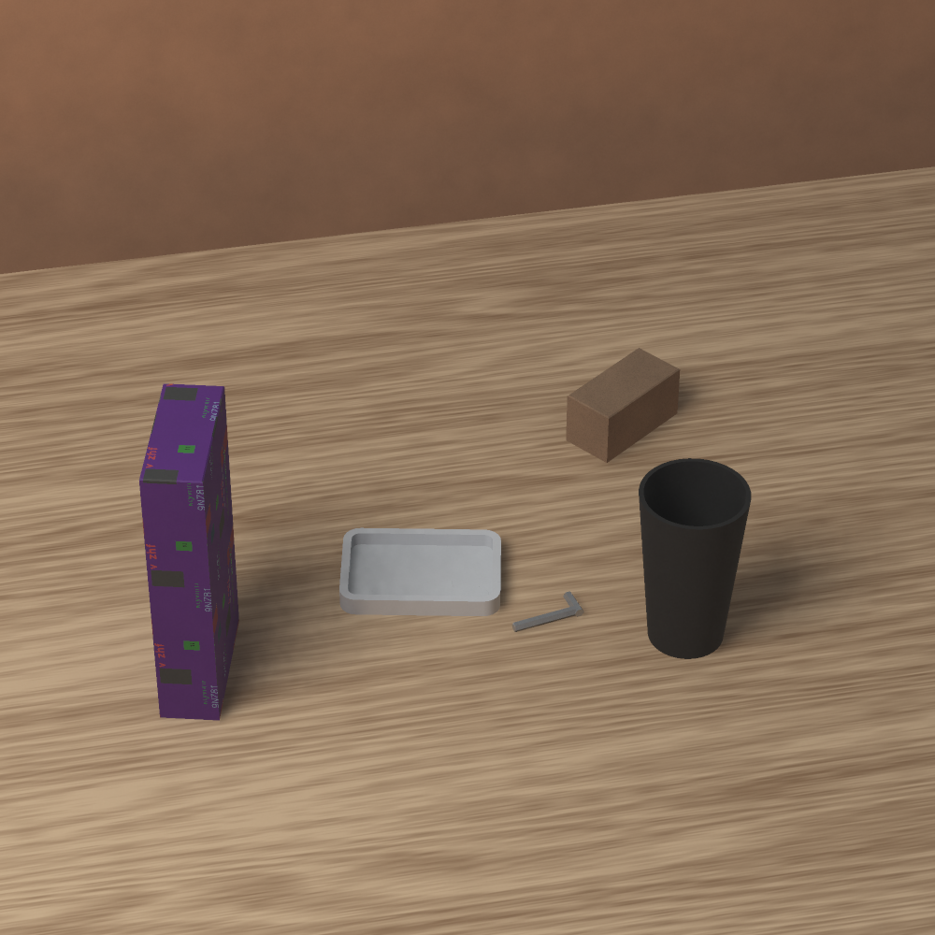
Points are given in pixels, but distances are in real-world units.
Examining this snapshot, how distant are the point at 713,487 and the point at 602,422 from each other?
6.78 inches

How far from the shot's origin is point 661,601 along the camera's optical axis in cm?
176.7

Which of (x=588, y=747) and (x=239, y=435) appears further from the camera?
(x=239, y=435)

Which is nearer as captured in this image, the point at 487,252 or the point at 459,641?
the point at 459,641

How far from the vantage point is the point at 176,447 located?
1.656 metres

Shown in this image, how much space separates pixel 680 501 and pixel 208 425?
0.305 metres

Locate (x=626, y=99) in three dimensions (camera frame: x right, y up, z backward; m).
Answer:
(0.125, 0.289, -2.268)

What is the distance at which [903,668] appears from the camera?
1787 millimetres

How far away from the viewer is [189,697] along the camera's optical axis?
1.738 meters

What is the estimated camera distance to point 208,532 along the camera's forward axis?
1.665 meters

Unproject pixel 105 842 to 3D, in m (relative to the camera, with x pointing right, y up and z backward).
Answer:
(-0.210, -0.217, -1.669)

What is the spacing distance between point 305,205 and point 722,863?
79.6 centimetres

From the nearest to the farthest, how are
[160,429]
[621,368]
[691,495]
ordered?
[160,429] → [691,495] → [621,368]

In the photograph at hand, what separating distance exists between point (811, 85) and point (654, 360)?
42.5 cm

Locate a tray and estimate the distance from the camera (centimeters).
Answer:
(421, 572), 185.2 centimeters

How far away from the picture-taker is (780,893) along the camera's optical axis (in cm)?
164.0

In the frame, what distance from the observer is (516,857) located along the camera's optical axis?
1661 mm

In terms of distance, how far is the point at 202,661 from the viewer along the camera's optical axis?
1718mm
